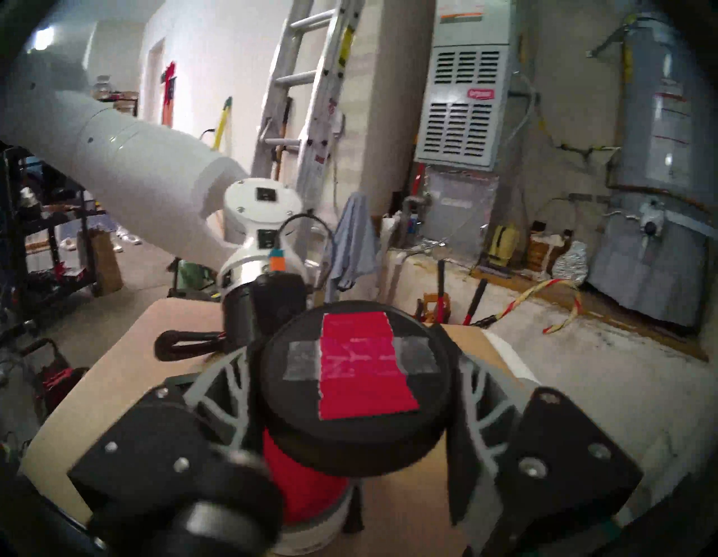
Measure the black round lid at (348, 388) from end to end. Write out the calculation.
True size ≈ 6.0 cm
Endpoints: (260, 394), (451, 383)
Size in pixels = √((451 − 260)² + (394 − 383)²) = 191 px
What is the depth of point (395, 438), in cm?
6.8
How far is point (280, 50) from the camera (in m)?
1.239
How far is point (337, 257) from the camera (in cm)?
120.7
